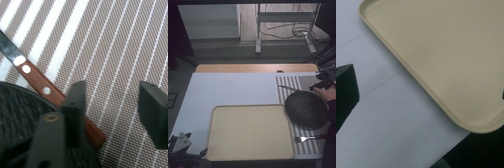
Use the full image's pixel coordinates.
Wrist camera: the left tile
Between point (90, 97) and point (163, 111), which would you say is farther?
point (90, 97)

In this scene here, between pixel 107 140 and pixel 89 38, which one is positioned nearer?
pixel 107 140

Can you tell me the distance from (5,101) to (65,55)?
6.2 cm

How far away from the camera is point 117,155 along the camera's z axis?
119 mm

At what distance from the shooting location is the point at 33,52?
0.150 metres

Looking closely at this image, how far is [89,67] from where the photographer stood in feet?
0.455

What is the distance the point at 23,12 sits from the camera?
162mm

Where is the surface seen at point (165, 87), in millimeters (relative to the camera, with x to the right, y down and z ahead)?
(70, 3, 125)

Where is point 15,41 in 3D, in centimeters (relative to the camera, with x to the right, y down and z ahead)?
(-6.6, -4.2, 15.6)

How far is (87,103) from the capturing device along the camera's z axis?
5.20 inches

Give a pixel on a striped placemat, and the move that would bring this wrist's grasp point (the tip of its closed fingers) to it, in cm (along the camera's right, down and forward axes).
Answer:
[146, 45], offset (3.8, -4.2, 2.4)

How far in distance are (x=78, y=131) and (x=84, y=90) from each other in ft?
0.078

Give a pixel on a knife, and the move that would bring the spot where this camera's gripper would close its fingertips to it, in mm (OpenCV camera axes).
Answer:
(22, 66), offset (-74, -22, 29)

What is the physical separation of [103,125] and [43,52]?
0.087 m

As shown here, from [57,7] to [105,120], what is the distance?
121 millimetres

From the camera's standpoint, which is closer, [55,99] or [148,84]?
[148,84]

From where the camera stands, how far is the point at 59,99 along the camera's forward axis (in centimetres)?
11.1

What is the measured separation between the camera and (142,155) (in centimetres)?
11.7

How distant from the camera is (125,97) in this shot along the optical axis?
0.420ft
